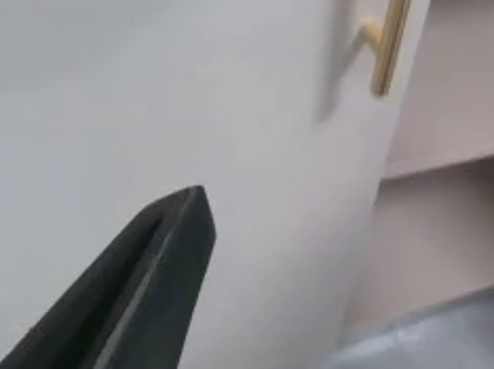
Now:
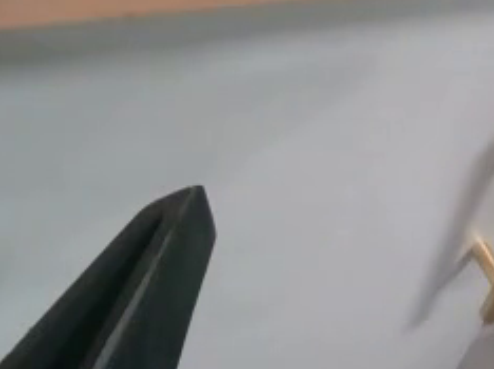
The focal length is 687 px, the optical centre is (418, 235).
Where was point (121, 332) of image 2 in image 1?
on the gripper
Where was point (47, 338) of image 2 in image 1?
on the gripper
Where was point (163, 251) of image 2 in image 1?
on the gripper
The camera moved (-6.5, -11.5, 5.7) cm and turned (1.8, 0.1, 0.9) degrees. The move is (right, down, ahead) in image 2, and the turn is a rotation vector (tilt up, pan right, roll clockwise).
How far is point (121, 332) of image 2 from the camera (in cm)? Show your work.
In image 1: it moves with the camera, so can't triangulate
Estimated depth ≈ 8.9 cm
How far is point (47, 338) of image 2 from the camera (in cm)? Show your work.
In image 1: it moves with the camera, so can't triangulate
Estimated depth ≈ 8.6 cm
